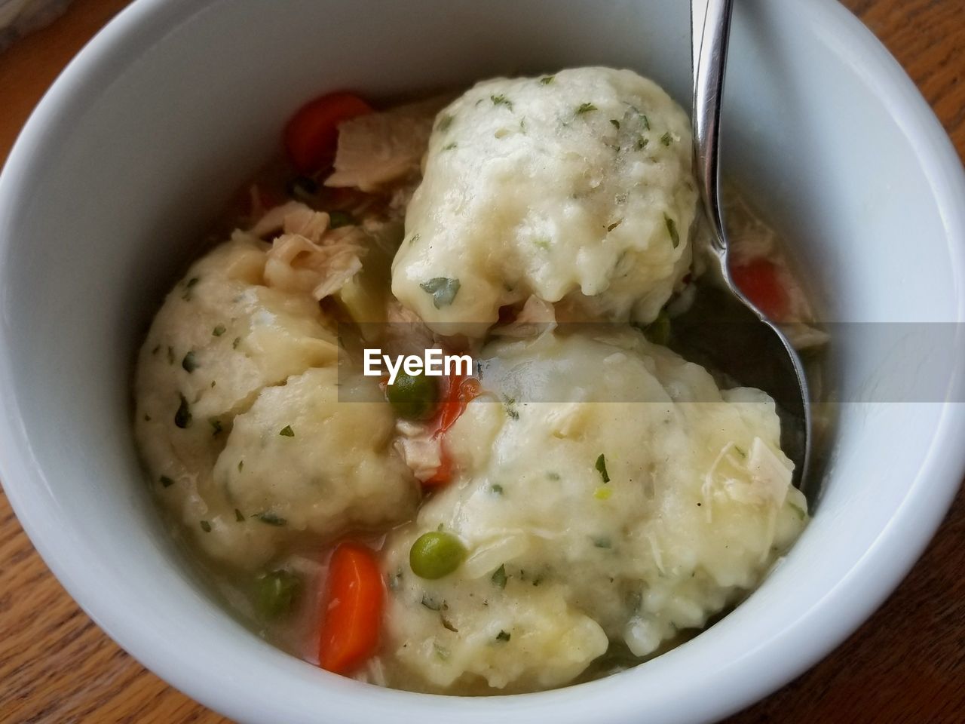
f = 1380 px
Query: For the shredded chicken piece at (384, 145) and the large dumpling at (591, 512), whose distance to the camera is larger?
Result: shredded chicken piece
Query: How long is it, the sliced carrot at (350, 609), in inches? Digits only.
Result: 0.8
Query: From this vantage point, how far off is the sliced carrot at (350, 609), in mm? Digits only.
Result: 210
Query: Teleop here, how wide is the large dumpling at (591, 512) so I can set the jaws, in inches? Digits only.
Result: 2.6
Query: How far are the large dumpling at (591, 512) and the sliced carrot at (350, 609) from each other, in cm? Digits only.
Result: 4.0
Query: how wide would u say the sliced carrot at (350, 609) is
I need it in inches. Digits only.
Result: 0.4
